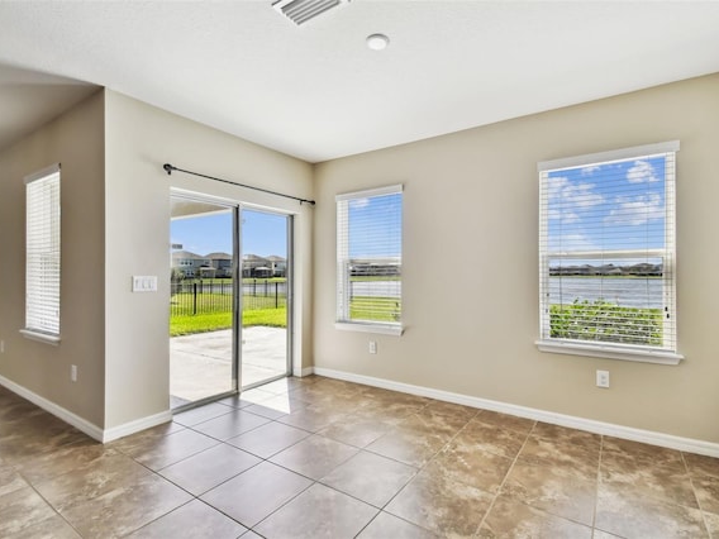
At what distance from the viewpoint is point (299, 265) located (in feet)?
15.3

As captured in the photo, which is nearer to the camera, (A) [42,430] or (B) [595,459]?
(B) [595,459]

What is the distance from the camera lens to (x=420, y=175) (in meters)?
3.93

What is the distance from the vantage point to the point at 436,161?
3.82 m

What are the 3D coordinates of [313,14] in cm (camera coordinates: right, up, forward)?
(-25, 139, 208)

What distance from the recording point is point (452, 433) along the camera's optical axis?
3003 millimetres

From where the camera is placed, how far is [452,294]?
370cm

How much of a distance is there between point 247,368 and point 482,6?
12.5 ft

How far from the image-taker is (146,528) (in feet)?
6.35

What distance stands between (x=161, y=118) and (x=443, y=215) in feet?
8.75

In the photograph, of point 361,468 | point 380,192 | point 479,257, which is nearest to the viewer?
point 361,468

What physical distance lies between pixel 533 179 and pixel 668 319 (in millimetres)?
1483

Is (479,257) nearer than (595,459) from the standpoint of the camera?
No

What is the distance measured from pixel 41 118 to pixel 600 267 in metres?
5.05

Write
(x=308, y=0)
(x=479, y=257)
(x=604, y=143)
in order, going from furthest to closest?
1. (x=479, y=257)
2. (x=604, y=143)
3. (x=308, y=0)

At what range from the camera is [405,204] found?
4032 mm

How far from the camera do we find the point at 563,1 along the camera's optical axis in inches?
75.9

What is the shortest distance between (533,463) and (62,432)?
11.7 ft

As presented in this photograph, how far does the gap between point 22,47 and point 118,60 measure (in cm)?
52

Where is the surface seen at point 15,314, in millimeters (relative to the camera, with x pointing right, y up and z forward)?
(-3704, -484, 4297)

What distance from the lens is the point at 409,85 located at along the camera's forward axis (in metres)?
2.82

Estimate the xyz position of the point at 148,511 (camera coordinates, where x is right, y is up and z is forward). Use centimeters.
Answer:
(-111, -128, 207)

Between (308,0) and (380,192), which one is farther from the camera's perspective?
(380,192)
